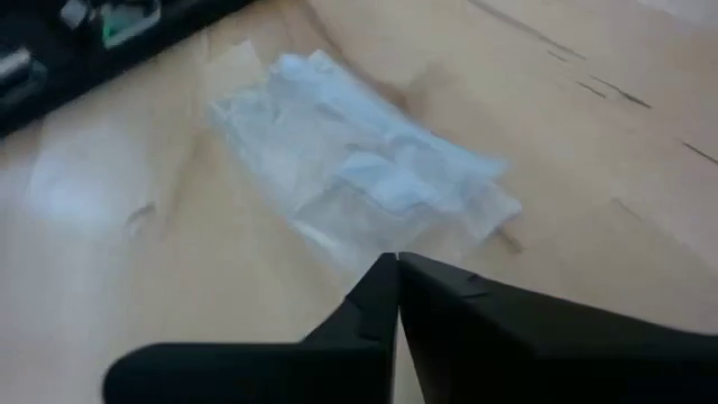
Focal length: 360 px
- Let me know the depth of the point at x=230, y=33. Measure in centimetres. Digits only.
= 28.7
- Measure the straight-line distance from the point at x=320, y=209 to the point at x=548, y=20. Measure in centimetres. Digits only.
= 15.4
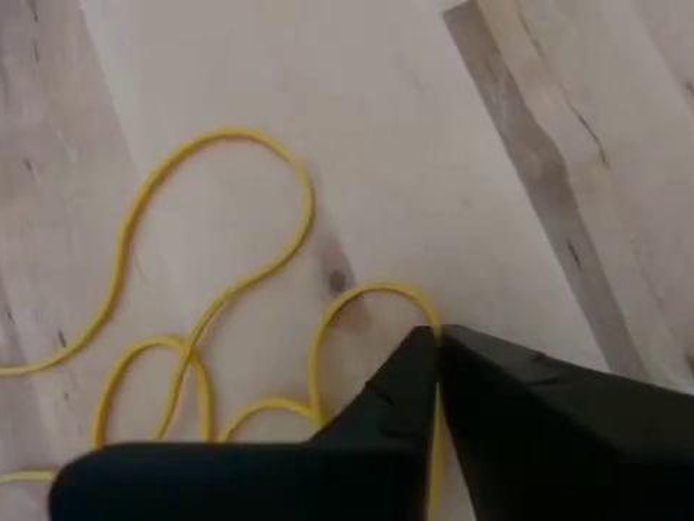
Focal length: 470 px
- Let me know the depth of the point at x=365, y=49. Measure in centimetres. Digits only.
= 11.1
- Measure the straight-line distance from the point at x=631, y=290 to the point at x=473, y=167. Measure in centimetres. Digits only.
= 4.3
